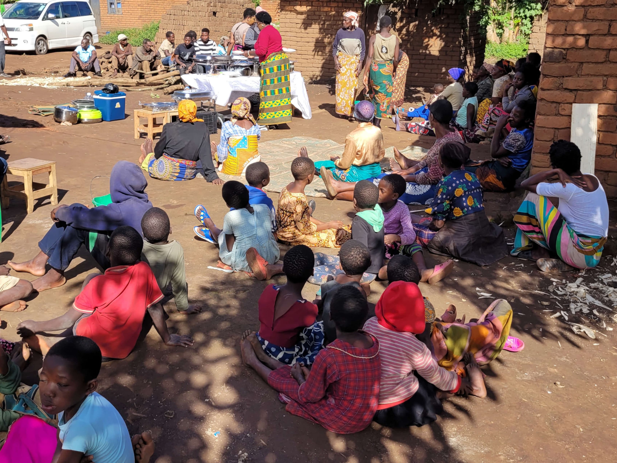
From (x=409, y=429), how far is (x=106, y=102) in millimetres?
9243

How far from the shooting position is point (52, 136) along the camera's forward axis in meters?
9.41

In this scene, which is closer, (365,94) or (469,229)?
(469,229)

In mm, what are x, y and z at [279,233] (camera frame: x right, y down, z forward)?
(-285, 24, 5589)

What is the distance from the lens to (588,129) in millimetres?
5837

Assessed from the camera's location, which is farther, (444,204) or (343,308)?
(444,204)

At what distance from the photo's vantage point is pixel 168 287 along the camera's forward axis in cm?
468

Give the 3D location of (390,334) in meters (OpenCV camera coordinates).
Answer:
(0.46, 0.57, 3.19)

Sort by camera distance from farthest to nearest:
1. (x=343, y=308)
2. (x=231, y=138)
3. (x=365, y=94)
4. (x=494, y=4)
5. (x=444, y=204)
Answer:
1. (x=494, y=4)
2. (x=365, y=94)
3. (x=231, y=138)
4. (x=444, y=204)
5. (x=343, y=308)

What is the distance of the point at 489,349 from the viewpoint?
3.76 meters

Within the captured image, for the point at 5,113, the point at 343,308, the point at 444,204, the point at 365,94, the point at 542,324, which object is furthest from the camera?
the point at 365,94

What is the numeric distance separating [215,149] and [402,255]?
16.5ft

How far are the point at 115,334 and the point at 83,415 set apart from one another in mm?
1238

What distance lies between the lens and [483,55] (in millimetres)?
16088

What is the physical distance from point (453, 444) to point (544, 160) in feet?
12.9

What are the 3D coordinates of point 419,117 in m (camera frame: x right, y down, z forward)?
(2.17, -2.24, 11.30)

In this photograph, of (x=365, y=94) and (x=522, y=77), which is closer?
(x=522, y=77)

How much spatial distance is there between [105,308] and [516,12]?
19.5 metres

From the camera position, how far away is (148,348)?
389cm

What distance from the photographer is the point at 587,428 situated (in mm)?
3319

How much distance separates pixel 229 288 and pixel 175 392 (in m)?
1.42

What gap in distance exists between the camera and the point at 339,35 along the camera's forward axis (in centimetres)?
1188

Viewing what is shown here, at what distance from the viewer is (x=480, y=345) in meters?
3.72
